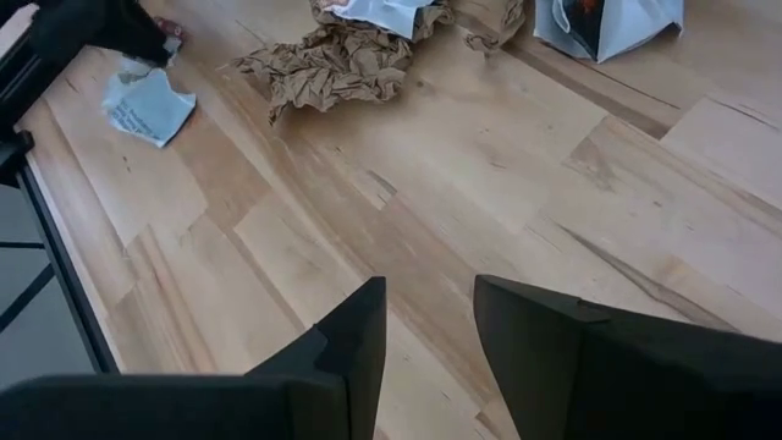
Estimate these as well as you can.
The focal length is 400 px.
<question>Along the approach axis only, how far from the fingertips to the brown paper at (346, 65)?
1. 88 mm
2. 137 mm
3. 56 mm
4. 214 mm</question>
<answer>4. 214 mm</answer>
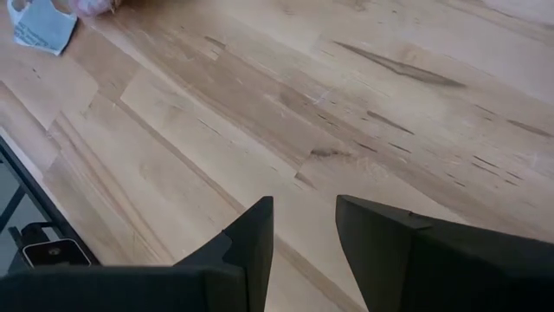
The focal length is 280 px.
<question>Along the approach axis only, how far from the fingertips to the paper at (43, 25)?
1. 439 mm
2. 265 mm</question>
<answer>2. 265 mm</answer>
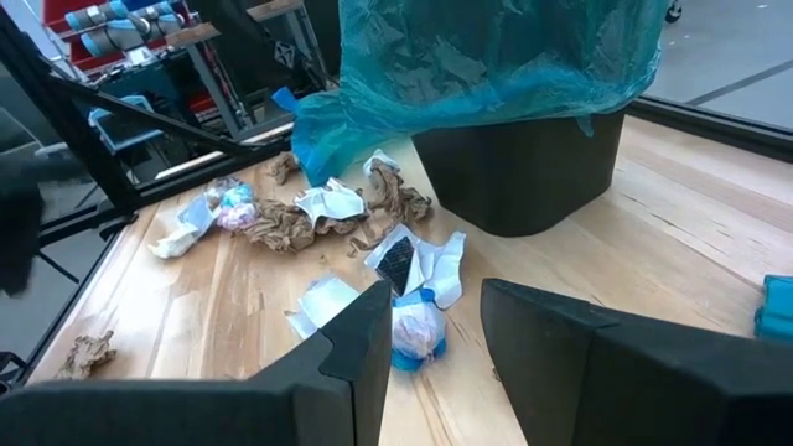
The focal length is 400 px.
<question>Along the approach axis only, how far from the fingertips to the bin at (516, 172)?
1. 214 mm
2. 307 mm
3. 103 mm
4. 149 mm</question>
<answer>1. 214 mm</answer>
